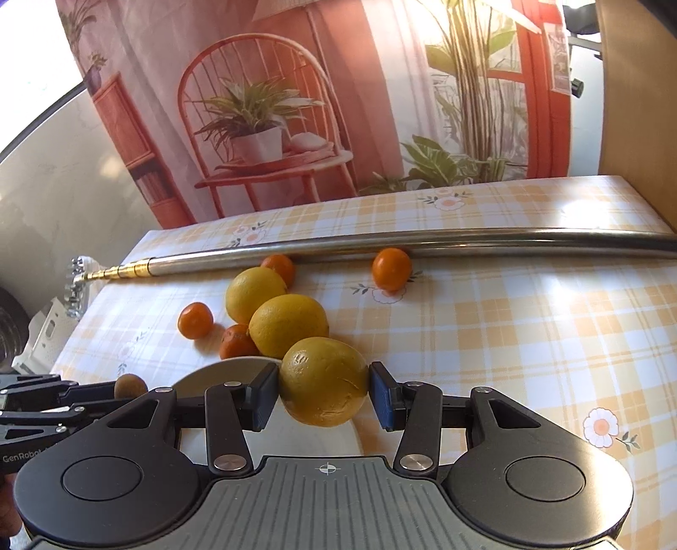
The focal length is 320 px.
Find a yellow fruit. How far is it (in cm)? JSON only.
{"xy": [323, 375], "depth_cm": 12.3}
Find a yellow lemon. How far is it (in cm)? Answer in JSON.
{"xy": [254, 285], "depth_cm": 27.3}
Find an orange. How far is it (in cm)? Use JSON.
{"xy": [391, 268], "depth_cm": 27.3}
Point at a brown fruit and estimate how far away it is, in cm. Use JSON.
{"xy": [130, 386], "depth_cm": 18.8}
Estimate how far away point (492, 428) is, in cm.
6.4
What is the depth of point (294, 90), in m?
0.573
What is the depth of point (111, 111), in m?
0.670
